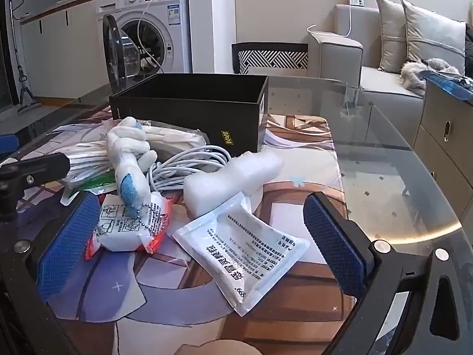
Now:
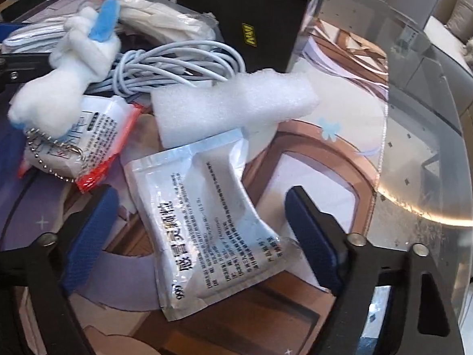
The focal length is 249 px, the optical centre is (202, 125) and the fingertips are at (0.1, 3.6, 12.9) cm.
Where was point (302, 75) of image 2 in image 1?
[269, 151]
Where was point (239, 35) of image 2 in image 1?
[220, 140]
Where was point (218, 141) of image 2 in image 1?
[229, 204]
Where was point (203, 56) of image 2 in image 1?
[204, 156]
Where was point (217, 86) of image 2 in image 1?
[220, 169]
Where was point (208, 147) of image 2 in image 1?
[224, 209]
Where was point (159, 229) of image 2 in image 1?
[213, 260]
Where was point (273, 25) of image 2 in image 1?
[241, 127]
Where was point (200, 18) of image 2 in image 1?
[195, 133]
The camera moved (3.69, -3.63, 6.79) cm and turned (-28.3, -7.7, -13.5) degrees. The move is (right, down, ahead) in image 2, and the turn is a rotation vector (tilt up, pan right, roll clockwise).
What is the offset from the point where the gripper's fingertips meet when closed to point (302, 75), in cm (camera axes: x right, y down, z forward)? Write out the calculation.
Same point in image 1: (269, 151)
Lens distortion: too large to triangulate
Depth ≈ 13.0 cm
Right of the camera ≈ 5.6 cm
Down from the camera ≈ -2.8 cm
Offset = (right, down, depth) − fingertips = (5.6, -2.8, 13.0) − (0.1, 3.6, 12.9) = (5.5, -6.4, 0.1) cm
Between the fingers? no
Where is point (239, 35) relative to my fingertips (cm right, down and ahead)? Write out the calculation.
Same point in image 1: (220, 140)
Lens distortion: small
With the camera's turn undone = (220, 140) rotated by (28.3, 7.7, 13.5) degrees = (269, 19)
Shift in x = 269 − 239 = 30 px
Pixels from centre = 269 − 202 = 67 px
Depth = (focal length × move right − pixels from centre × move ahead) ÷ shift = (249 × 3.69 − 67 × 6.79) ÷ 30 = (918.81 − 454.93) ÷ 30 = 463.88 ÷ 30 = 15.5 cm
Right of the camera ≈ 2.4 cm
Down from the camera ≈ -5.9 cm
Offset = (right, down, depth) − fingertips = (2.4, -5.9, 15.5) − (0.1, 3.6, 12.9) = (2.3, -9.5, 2.6) cm
Between the fingers? no
